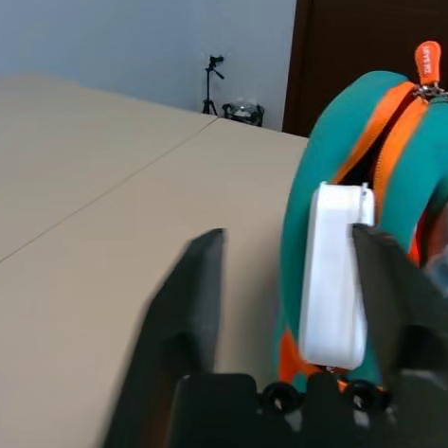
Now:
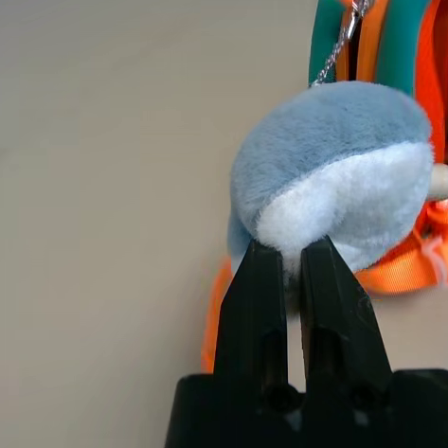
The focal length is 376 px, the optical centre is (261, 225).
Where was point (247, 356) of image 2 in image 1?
on the gripper
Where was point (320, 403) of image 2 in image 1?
on the gripper
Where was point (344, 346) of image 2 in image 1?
on the gripper
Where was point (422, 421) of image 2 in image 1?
on the gripper
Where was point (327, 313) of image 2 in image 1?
on the gripper
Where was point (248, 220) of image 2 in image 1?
moved
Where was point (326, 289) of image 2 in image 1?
on the gripper
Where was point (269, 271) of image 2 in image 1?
on the gripper
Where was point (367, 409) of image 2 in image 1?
on the gripper
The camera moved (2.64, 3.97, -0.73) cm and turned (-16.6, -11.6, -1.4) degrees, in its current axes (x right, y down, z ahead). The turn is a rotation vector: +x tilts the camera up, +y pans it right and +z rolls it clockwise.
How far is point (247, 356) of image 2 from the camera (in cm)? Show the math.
Same point in image 1: it moves with the camera, so can't triangulate
Depth by eye: about 7.8 cm
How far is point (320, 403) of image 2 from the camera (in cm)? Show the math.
Same point in image 1: it moves with the camera, so can't triangulate
Depth by eye: about 6.3 cm
